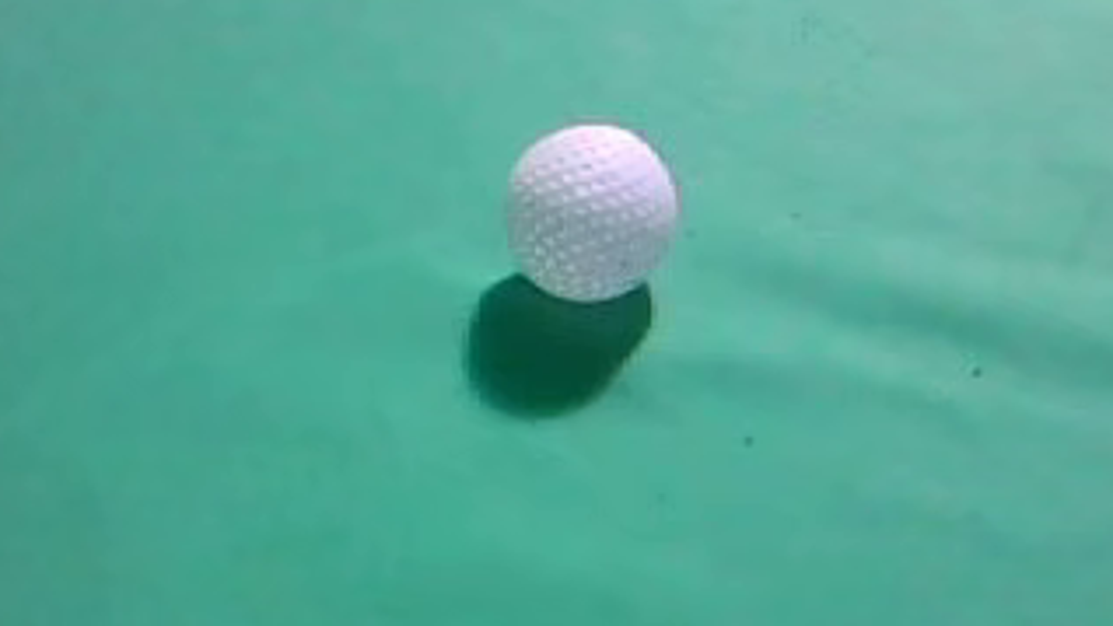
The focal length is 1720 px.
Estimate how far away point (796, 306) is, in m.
0.394
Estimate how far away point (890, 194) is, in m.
0.414
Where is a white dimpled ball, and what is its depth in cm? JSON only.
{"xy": [589, 190], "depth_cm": 37.3}
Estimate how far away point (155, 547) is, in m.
0.372
